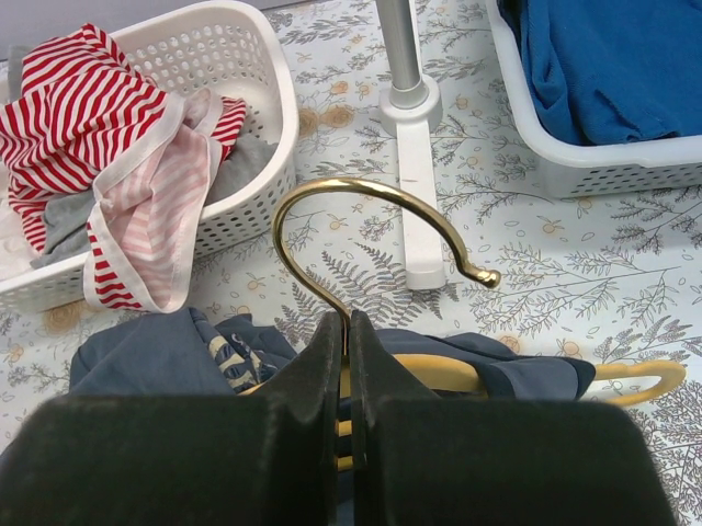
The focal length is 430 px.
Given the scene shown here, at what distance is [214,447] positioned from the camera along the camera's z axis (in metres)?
0.032

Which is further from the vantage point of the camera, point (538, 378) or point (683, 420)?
point (683, 420)

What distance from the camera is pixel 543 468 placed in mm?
31

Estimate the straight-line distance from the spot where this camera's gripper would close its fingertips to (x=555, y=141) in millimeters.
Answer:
187

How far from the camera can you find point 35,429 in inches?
1.31

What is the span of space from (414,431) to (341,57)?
491mm

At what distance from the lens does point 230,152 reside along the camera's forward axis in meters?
0.352

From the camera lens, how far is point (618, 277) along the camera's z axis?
1.052 feet

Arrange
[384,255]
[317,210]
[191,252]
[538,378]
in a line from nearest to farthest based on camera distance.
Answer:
[538,378], [191,252], [384,255], [317,210]

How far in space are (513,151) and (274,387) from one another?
0.357m

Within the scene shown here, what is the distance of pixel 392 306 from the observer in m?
0.342

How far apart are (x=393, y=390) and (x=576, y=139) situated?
261mm

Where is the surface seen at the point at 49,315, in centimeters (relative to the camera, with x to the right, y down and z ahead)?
(-28.1, 4.4, 39.7)

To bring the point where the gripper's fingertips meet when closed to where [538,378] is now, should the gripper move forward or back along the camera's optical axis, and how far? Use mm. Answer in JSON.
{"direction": "forward", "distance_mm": 38}

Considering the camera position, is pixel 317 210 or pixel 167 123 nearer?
pixel 167 123

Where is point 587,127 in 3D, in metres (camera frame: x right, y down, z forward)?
(0.147, -0.087, 0.266)

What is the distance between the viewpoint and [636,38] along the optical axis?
0.308 meters

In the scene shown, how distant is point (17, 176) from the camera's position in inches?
12.96

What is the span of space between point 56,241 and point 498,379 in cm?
35.5

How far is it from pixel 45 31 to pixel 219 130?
1.343ft

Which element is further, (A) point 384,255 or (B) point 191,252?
(A) point 384,255

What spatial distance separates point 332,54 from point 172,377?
370mm

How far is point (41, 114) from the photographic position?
0.325 metres

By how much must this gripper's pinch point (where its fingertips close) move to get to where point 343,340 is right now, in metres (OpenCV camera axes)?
(-0.001, 0.001, -0.029)

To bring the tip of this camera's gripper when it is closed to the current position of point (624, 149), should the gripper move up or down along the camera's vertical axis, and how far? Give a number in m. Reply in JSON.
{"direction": "up", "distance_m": 0.087}

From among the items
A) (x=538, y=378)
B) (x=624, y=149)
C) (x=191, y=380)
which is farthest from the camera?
(x=191, y=380)

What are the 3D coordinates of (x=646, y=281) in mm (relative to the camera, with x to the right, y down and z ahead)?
(219, 10, 316)
